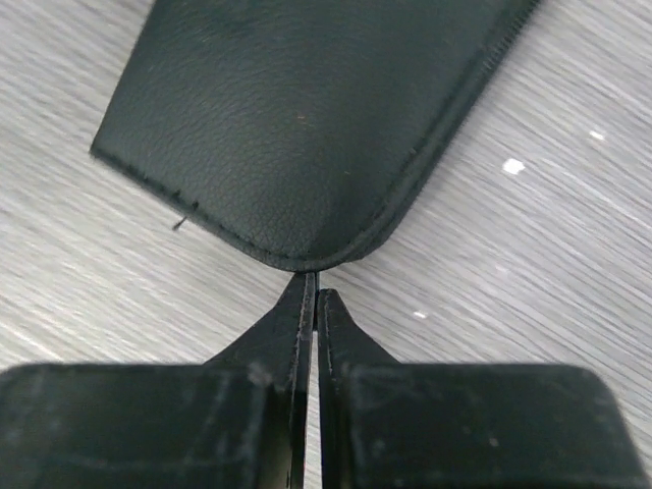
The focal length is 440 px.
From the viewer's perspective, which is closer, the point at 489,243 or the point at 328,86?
the point at 328,86

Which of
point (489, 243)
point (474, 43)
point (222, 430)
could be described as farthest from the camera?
point (489, 243)

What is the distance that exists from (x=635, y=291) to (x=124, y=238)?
191 mm

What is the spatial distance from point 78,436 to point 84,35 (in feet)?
0.53

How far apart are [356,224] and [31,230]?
126mm

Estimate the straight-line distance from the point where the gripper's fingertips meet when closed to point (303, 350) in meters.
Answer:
0.06

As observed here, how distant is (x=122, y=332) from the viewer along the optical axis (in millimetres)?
177

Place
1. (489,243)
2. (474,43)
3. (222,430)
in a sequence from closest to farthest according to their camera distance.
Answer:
(222,430) → (474,43) → (489,243)

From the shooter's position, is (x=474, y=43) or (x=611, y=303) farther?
(x=611, y=303)

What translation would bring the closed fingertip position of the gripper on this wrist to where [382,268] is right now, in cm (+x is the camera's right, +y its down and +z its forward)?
(2.4, -0.8, 1.4)

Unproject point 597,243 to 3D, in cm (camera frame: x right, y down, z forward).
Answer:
(9.8, 0.0, 15.7)

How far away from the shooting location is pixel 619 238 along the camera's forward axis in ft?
0.51

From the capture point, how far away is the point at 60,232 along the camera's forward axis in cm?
16.8

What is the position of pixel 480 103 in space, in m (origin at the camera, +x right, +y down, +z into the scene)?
(0.052, -0.048, 0.148)

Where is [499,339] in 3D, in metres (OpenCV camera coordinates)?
(0.066, 0.036, 0.168)

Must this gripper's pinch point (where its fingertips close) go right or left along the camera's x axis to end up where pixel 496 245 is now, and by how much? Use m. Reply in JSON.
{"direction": "right", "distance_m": 0.065}

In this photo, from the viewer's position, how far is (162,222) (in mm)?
165

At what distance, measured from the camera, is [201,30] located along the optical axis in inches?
5.42

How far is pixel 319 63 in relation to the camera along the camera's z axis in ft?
0.45

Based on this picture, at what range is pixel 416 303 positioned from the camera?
166 millimetres

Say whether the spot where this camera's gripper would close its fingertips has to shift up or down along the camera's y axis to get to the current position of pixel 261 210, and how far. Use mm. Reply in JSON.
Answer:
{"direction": "up", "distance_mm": 28}

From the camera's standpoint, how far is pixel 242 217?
0.472 ft

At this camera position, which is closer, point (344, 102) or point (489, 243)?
point (344, 102)

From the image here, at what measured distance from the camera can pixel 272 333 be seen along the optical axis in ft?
0.33

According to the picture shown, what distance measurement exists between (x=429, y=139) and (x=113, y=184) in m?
0.11

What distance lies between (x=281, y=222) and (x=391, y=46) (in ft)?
0.21
